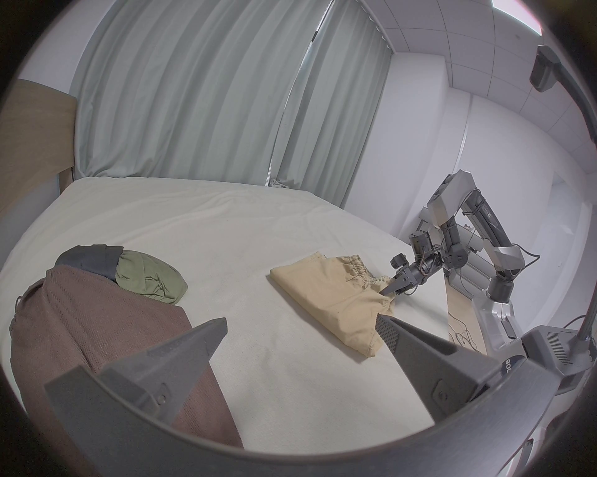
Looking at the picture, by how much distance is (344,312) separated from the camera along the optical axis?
0.885 ft

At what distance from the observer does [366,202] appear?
2.135m

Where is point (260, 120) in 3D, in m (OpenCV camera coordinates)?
(-0.287, -0.898, 1.036)

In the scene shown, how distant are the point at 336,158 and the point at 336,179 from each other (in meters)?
0.264

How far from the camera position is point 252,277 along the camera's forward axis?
1.104 feet

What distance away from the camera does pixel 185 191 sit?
684 mm

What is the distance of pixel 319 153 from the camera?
1.603m

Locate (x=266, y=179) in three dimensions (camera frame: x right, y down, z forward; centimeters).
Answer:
(-28.9, -53.2, 138.0)

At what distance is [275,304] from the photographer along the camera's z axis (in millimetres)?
292

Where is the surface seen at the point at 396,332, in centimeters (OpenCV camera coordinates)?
(5.2, 5.0, 7.0)

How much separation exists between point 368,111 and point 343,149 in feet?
2.212

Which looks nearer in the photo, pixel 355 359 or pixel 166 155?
pixel 355 359

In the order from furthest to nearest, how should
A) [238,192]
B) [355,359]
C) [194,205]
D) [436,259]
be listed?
[238,192], [194,205], [436,259], [355,359]

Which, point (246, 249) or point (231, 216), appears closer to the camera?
point (246, 249)

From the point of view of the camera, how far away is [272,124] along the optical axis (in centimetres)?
111.6

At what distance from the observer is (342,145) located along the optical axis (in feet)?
5.669

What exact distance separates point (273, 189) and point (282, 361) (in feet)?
4.194

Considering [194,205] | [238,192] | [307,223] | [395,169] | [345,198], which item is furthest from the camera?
[345,198]

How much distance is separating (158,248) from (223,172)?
3.258 feet

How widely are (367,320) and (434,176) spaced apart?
275.2 cm

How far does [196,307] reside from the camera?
22.8cm

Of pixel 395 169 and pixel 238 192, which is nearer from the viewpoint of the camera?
pixel 238 192

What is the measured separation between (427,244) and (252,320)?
442 millimetres
